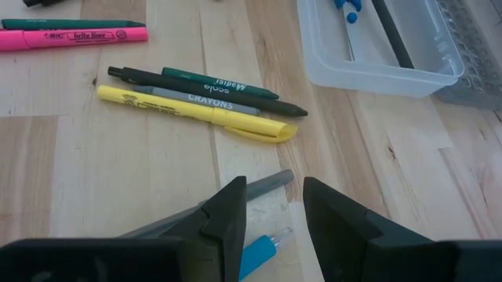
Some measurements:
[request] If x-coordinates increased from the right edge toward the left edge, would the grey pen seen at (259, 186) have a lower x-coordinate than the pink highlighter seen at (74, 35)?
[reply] yes
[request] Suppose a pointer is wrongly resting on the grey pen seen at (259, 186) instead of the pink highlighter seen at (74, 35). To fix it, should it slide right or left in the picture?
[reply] left
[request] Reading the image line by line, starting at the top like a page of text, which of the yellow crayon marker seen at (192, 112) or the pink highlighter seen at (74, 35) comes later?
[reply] the yellow crayon marker
